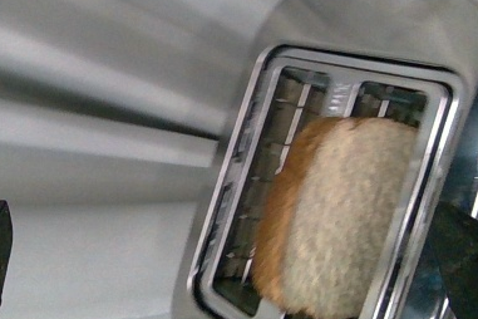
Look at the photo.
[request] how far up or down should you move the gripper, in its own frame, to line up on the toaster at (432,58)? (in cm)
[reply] 3 cm down
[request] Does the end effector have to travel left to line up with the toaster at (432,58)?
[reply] No
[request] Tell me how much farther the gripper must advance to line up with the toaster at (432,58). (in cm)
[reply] Roughly 13 cm
